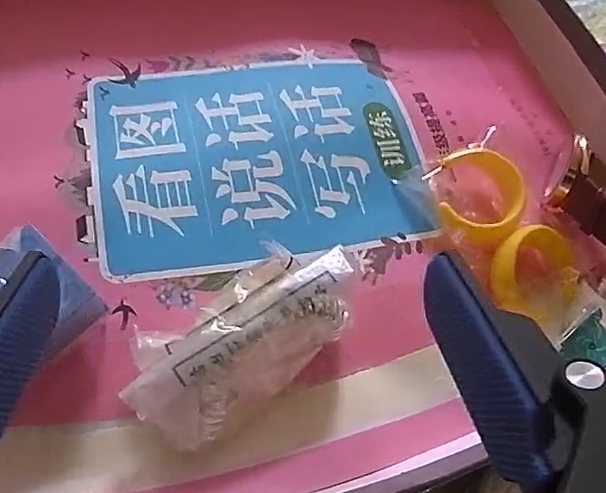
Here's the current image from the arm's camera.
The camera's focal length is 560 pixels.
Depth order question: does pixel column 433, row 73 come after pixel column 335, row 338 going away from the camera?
Yes
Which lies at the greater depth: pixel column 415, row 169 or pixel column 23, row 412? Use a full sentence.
Given pixel column 415, row 169 and pixel column 23, row 412, the farther one from the lens is pixel column 415, row 169.
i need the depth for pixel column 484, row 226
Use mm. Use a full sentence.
From the lens, pixel column 484, row 226 is about 191 millimetres away.
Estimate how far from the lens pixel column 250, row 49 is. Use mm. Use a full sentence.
The camera sees pixel column 250, row 49 at a depth of 219 millimetres.
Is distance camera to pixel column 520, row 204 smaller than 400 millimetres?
Yes
